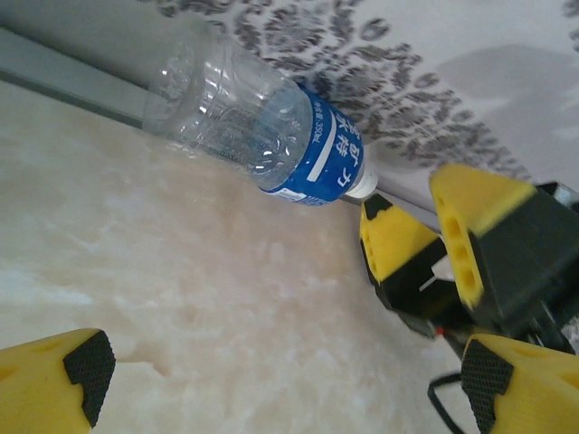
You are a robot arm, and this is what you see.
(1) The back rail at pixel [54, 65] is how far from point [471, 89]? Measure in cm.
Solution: 24.0 centimetres
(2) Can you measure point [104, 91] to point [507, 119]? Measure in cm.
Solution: 27.5 centimetres
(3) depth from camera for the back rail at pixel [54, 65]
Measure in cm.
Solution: 16.8 centimetres
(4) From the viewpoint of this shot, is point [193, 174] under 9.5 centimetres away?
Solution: no
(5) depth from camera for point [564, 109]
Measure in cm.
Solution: 25.6 centimetres
